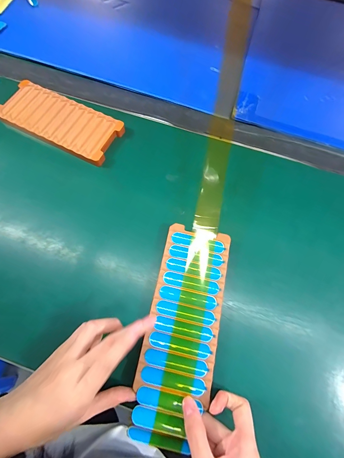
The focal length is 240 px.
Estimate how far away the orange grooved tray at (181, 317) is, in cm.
26.0
